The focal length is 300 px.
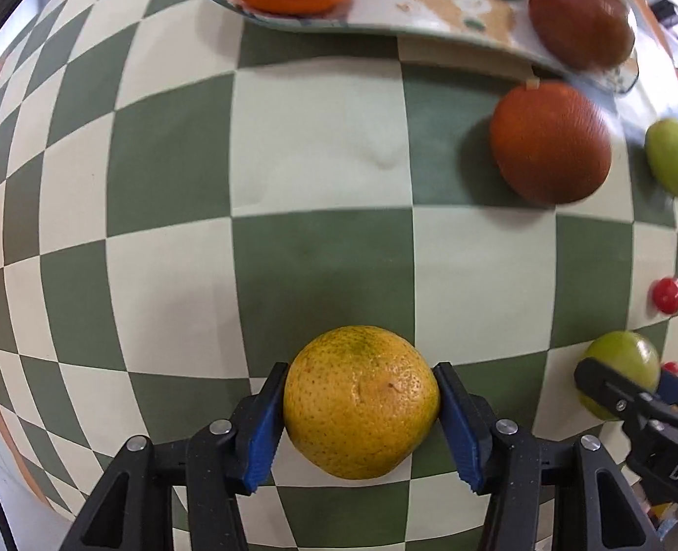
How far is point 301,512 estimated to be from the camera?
5.20 inches

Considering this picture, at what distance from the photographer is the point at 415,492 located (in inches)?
5.13

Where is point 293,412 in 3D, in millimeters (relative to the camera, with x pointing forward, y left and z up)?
(86, 15, -42)

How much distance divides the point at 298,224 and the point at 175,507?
0.211m

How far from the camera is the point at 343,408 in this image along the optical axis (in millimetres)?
78

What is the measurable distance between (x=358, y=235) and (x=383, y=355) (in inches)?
1.94

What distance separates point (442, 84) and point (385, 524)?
0.777 feet

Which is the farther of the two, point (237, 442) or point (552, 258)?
point (552, 258)

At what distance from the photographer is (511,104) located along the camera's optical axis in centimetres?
7.8

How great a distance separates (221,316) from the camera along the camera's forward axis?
0.120 meters

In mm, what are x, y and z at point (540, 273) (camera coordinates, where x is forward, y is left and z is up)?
(118, -94, 2)

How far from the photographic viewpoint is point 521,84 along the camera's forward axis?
108mm

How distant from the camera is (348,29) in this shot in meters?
0.094

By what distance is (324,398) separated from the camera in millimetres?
81

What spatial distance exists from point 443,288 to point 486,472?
0.076 meters

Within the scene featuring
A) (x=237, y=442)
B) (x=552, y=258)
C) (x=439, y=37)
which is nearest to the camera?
(x=237, y=442)

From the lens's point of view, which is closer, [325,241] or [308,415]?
[308,415]

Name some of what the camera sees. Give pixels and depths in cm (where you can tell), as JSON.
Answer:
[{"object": "patterned tray", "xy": [456, 9]}, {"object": "mango", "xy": [579, 21]}, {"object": "yellow-green orange", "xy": [362, 399], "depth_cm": 7.9}]
